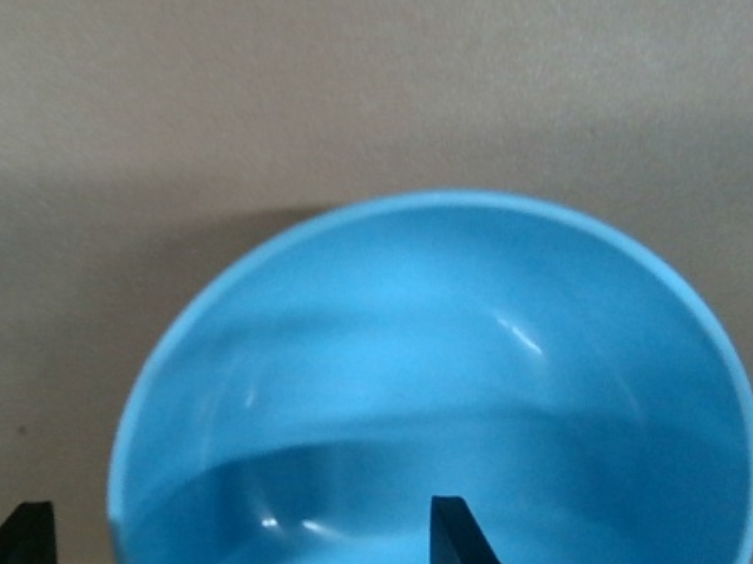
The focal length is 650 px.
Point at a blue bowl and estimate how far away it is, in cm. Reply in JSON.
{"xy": [487, 348], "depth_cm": 17.6}
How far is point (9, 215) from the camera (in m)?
0.18
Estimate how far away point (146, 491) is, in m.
0.15
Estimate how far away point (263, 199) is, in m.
0.18
